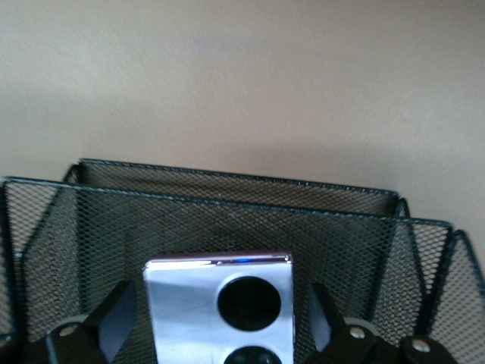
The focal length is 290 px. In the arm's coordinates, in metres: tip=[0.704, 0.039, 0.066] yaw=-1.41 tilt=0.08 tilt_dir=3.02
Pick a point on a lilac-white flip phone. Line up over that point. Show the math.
Lilac-white flip phone: pixel (223, 307)
Spot straight below the gripper: (225, 289)
Error right in the picture ≈ 0.000 m
Error up in the picture ≈ 0.002 m
Picture right, in the arm's axes = (cos(yaw), sin(yaw)) = (cos(-1.41), sin(-1.41)) = (0.160, -0.987)
Picture up, in the arm's axes = (-sin(yaw), cos(yaw)) = (0.987, 0.160)
Move = error right × picture right + error up × picture up = 0.000 × (0.160, -0.987) + 0.002 × (0.987, 0.160) = (0.002, 0.000) m
Goal = tip + move = (0.704, 0.039) + (0.002, 0.000) = (0.706, 0.039) m
Length of the move = √(0.002² + 0.000²) = 0.002 m
Lined up before moving (within 0.02 m)? 0.002 < 0.02, so yes
